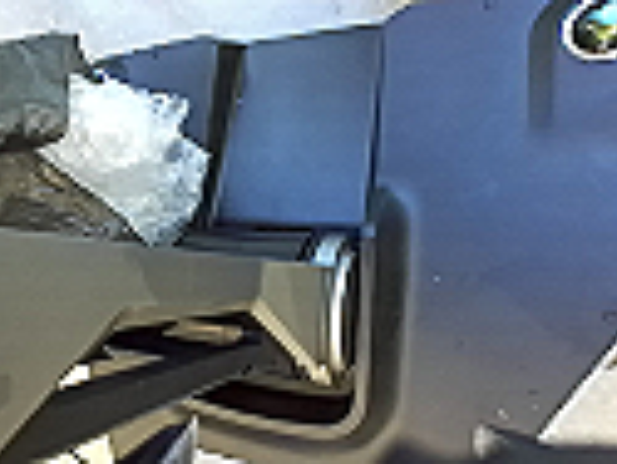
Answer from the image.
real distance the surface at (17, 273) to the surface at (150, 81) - 437 mm.
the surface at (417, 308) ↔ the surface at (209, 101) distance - 316 mm.
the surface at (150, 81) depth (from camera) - 514 mm.
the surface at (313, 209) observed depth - 447 mm.
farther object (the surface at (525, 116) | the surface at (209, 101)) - The surface at (209, 101).
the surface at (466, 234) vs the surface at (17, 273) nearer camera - The surface at (17, 273).
